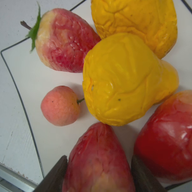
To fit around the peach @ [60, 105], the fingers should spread 1.4 in.
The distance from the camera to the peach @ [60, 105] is 4.0 in.
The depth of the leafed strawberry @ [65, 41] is 3.6 in.
